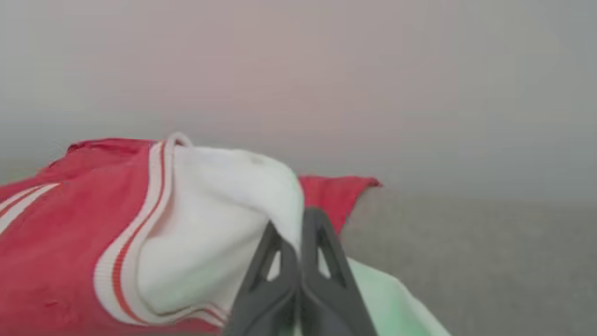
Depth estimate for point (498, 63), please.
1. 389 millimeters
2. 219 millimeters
1. 389 millimeters

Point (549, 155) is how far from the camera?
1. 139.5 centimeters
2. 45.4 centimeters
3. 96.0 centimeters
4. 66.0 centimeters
2. 45.4 centimeters

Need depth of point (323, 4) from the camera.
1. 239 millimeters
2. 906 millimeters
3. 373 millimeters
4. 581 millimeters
3. 373 millimeters

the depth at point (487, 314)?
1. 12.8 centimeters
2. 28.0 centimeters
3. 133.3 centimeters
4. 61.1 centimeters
2. 28.0 centimeters

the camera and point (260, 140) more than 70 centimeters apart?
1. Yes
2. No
2. No

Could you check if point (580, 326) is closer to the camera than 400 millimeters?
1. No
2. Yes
2. Yes

